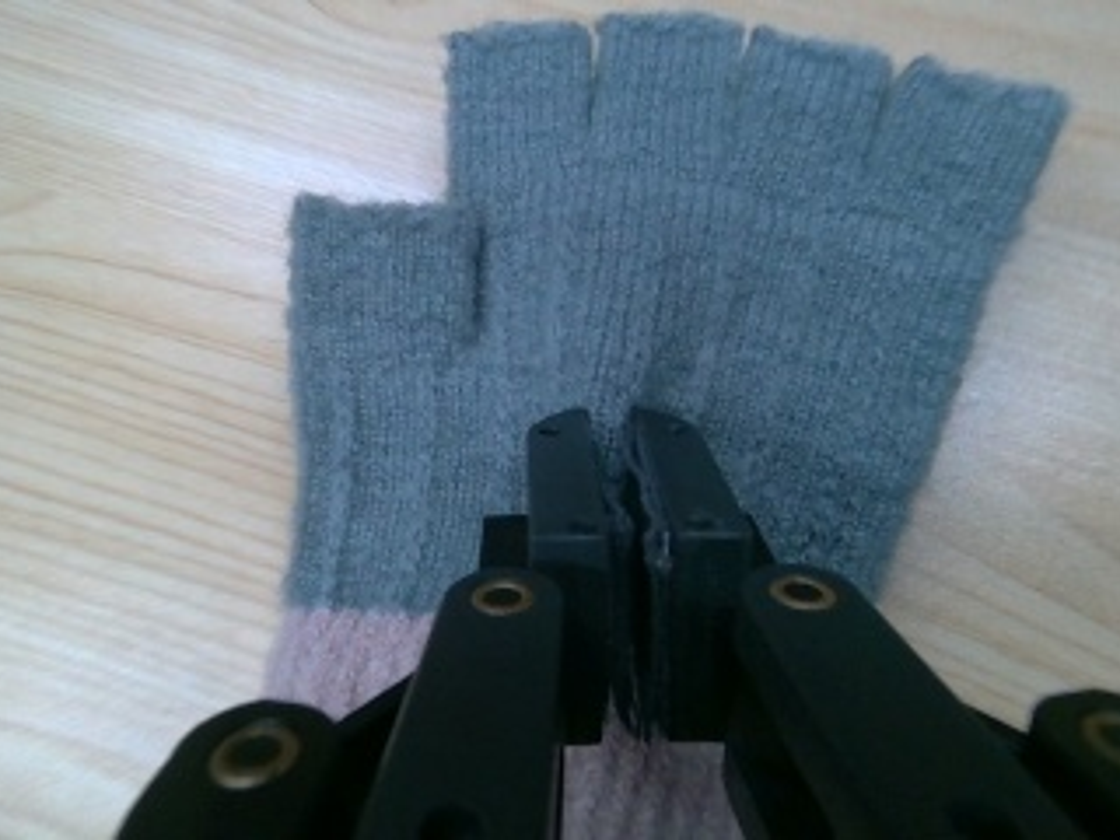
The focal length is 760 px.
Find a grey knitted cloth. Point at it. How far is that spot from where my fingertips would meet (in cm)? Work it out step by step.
Where the fingertips would meet: at (604, 478), depth ≈ 11.2 cm
Grey knitted cloth: at (708, 250), depth ≈ 11.8 cm
Forward = object depth - fingertip depth = 11.8 - 11.2 = 0.6 cm
Right of the fingertips ≈ 1.7 cm
Down from the fingertips ≈ -3.5 cm
Straight-line distance = sqrt(forward^2 + right^2 + down^2) = sqrt(0.6^2 + 1.7^2 + (-3.5)^2) = 3.9 cm
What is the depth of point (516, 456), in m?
0.12
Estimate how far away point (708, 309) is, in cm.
11.8
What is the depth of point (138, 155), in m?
0.15
